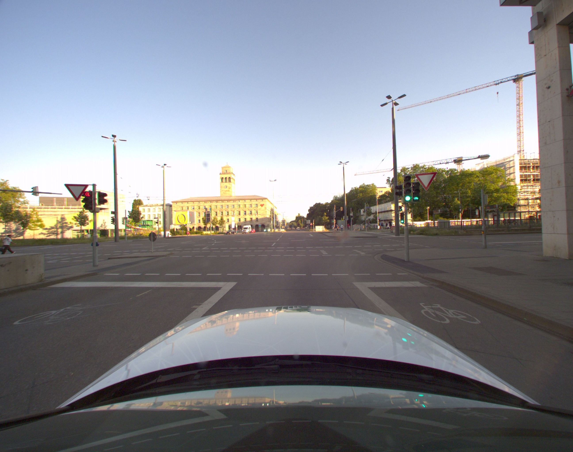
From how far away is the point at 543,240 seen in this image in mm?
9077

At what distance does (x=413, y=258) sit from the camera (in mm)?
9877

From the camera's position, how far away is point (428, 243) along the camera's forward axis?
52.6ft

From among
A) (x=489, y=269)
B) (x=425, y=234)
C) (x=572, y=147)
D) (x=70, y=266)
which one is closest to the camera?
(x=489, y=269)

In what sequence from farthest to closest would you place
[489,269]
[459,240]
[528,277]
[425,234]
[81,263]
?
[425,234]
[459,240]
[81,263]
[489,269]
[528,277]

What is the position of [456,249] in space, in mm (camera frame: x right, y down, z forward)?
(9796, 1437, 12664)

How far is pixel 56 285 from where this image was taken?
5.98 m

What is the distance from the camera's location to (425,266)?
7.96 meters

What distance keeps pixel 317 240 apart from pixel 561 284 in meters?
16.9

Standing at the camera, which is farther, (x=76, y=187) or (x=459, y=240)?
(x=459, y=240)

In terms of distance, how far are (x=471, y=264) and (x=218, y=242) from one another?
2186 centimetres

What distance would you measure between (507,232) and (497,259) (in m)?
20.0

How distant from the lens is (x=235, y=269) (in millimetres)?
8231

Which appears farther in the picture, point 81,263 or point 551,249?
point 81,263

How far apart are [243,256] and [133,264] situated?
196 inches

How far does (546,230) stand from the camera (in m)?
8.98

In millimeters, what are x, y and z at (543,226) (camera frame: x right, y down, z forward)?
(10722, 63, 9096)

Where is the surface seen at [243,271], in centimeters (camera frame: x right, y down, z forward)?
(-167, 165, 763)

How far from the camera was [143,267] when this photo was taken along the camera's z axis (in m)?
8.83

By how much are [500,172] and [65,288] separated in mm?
90892

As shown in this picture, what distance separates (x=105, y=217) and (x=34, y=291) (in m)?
73.2

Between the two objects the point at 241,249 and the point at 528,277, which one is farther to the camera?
the point at 241,249

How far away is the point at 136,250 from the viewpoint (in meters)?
17.8
